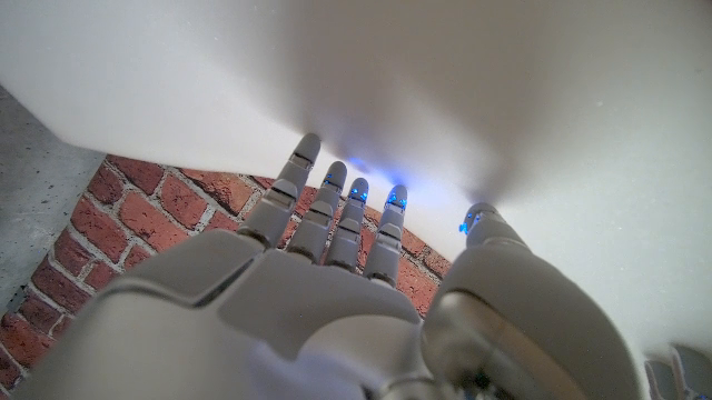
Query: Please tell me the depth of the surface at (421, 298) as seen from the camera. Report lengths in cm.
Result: 44.5 centimetres
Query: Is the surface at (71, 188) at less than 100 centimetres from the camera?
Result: yes
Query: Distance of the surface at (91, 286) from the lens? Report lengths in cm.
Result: 46.7 centimetres
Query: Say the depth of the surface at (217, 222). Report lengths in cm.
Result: 44.7 centimetres
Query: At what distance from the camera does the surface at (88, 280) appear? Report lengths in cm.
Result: 46.7 centimetres
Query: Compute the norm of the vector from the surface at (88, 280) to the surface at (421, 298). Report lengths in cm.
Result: 62.4 centimetres
